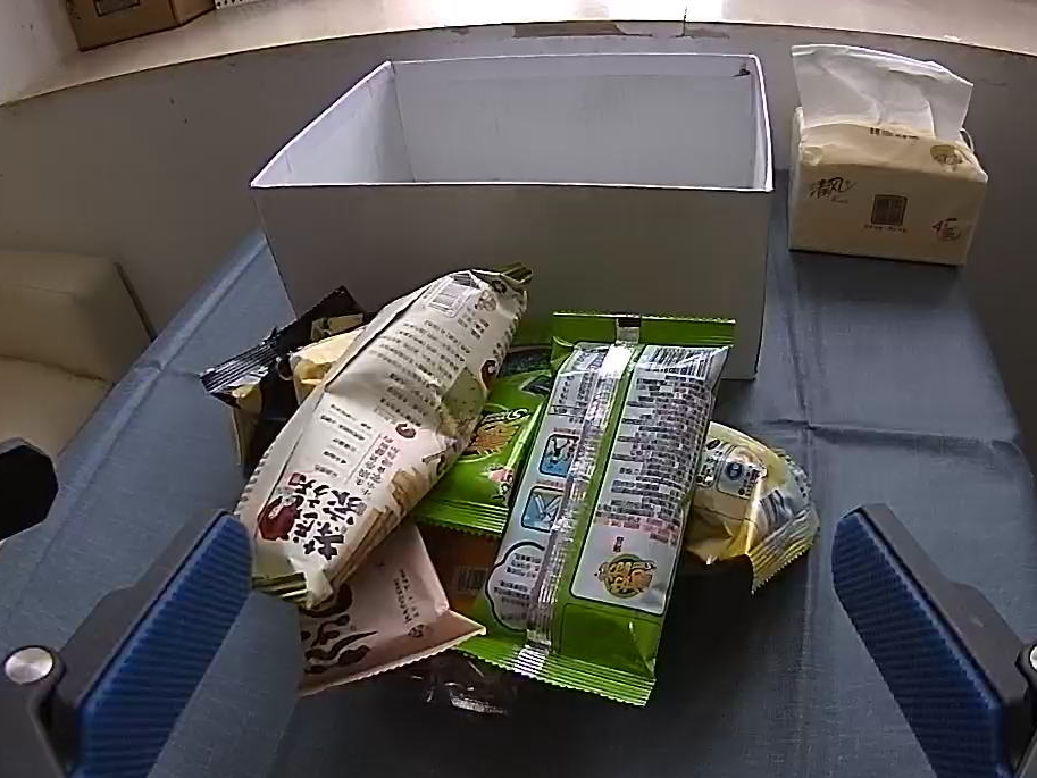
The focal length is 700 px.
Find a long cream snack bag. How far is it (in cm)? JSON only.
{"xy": [393, 411], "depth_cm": 25.9}
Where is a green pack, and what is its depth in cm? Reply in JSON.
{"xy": [570, 607], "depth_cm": 22.7}
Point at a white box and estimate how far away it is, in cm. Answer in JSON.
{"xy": [665, 150], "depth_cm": 51.2}
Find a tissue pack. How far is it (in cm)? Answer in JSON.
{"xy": [886, 176], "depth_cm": 41.1}
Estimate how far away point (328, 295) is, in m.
0.408
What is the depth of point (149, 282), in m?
0.866
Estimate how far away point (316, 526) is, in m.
0.207
